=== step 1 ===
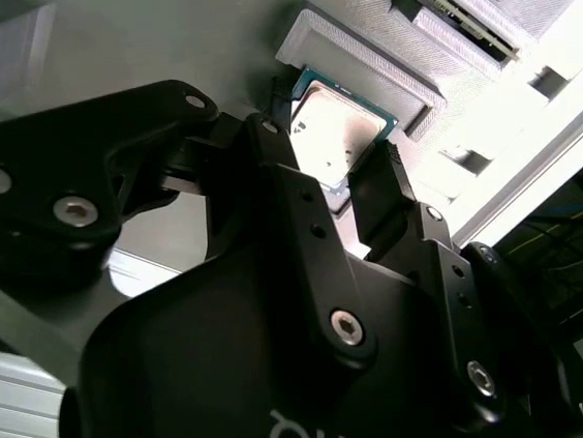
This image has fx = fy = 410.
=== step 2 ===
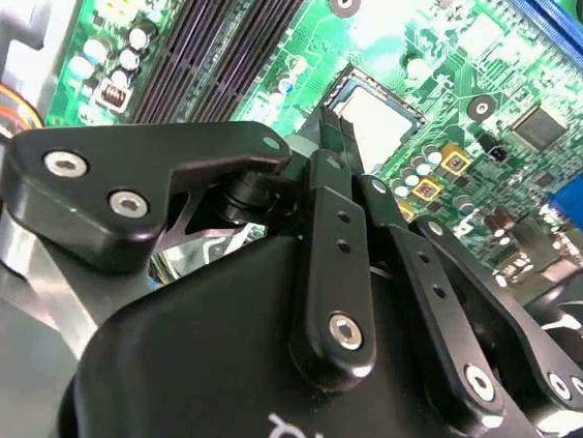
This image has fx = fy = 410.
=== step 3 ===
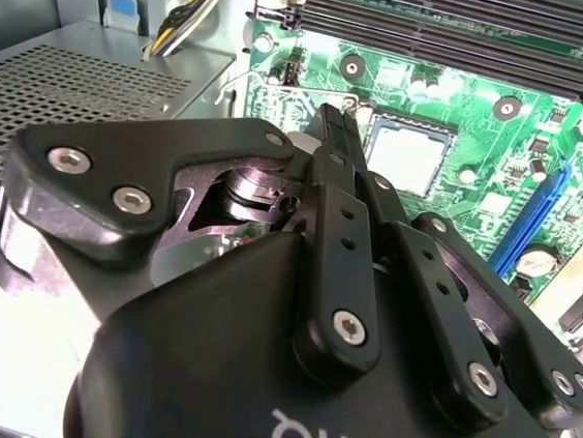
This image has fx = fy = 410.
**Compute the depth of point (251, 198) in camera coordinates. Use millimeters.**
120

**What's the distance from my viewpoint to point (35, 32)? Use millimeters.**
208

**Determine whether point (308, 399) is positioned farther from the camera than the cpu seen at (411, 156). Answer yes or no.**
No

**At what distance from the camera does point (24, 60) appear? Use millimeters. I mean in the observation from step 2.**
169

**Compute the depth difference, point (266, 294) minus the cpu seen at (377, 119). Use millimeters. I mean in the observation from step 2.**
-96

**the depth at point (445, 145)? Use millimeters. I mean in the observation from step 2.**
186

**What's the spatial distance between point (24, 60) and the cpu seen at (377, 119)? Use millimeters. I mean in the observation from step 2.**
149

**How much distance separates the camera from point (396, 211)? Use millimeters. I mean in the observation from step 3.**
127

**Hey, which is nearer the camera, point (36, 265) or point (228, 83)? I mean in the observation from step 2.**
point (36, 265)

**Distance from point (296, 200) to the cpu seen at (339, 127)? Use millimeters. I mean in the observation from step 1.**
59

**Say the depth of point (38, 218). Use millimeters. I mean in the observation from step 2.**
69

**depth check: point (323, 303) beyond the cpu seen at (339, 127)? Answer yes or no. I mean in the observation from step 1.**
No

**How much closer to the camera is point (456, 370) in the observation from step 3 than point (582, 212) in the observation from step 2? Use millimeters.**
115

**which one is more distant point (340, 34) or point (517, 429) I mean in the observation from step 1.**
point (340, 34)

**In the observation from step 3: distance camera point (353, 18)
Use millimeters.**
174

